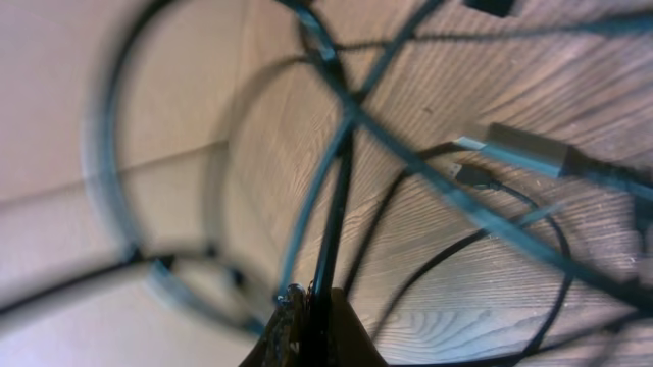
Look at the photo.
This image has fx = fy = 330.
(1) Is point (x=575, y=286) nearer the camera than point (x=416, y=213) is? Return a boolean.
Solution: true
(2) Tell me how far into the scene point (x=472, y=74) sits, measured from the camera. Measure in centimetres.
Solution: 25.3 cm
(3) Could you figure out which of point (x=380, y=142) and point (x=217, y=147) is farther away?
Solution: point (x=217, y=147)
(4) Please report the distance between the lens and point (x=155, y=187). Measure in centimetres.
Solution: 87.6 cm
